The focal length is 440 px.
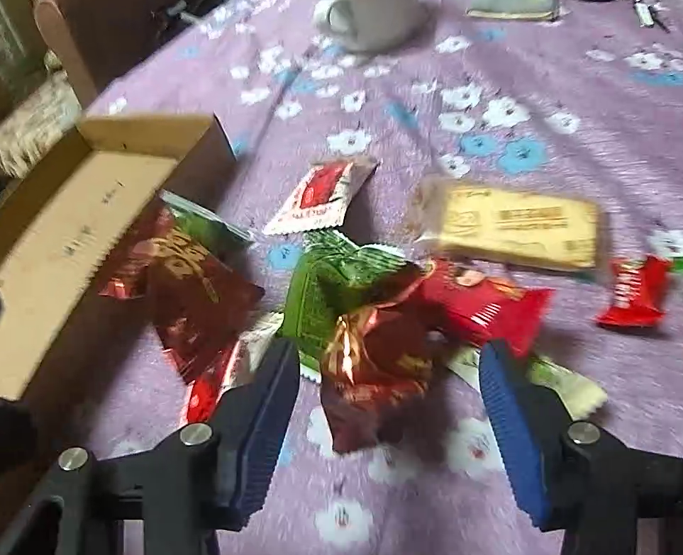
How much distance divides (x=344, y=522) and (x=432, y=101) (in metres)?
0.236

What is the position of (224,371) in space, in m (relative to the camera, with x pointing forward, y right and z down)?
(0.165, -0.046, 0.038)

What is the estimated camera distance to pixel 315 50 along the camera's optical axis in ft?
1.161

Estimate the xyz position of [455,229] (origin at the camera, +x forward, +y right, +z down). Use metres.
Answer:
(0.183, 0.049, -0.021)

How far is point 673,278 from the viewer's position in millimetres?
146

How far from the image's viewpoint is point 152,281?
0.152 meters

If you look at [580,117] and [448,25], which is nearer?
[580,117]

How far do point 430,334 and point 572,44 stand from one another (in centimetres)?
27.4

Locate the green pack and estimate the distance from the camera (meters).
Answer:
[328,298], 0.159 meters

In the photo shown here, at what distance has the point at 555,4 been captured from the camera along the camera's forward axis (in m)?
0.310

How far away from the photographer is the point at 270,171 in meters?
0.260

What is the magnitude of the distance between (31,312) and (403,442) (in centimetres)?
25.8

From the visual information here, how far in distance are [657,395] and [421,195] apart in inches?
5.46

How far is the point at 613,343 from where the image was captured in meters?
0.145

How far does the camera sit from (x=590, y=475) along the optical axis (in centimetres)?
6.2

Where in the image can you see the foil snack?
(377, 360)

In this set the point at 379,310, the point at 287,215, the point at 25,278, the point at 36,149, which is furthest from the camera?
the point at 36,149

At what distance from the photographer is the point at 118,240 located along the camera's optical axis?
20.4 cm

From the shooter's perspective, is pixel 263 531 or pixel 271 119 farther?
pixel 271 119
